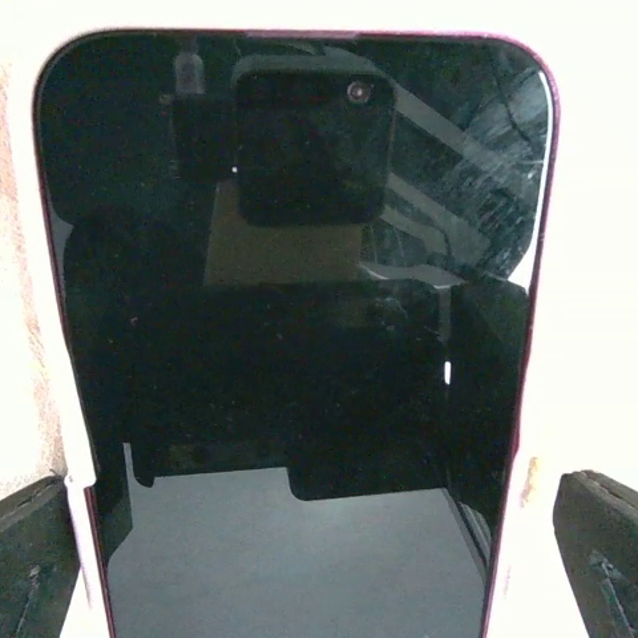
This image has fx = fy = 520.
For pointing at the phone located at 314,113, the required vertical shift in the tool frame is up.
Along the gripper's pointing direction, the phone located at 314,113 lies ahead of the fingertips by 0.011 metres.
